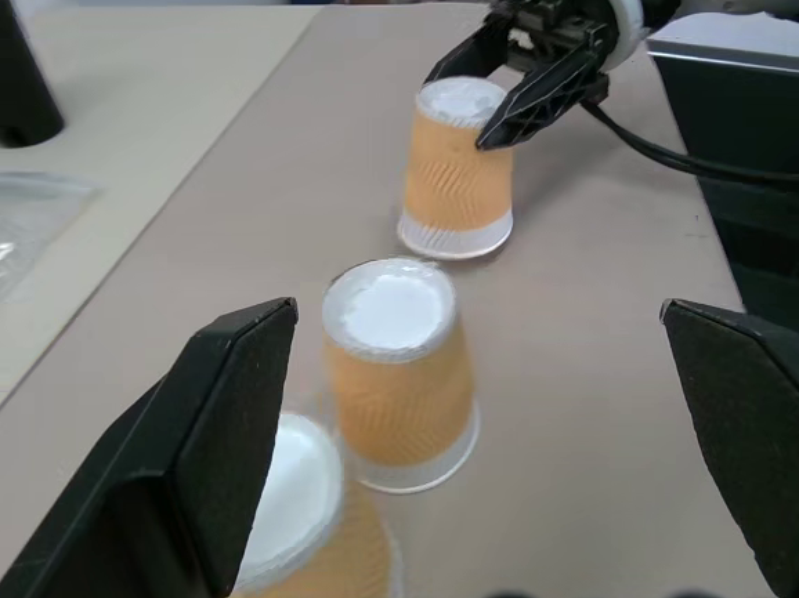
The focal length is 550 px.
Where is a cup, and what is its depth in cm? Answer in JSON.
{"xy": [400, 372], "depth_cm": 19.8}
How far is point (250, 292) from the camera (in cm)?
33.4
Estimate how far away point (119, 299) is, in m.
0.338
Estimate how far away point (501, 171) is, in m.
0.302
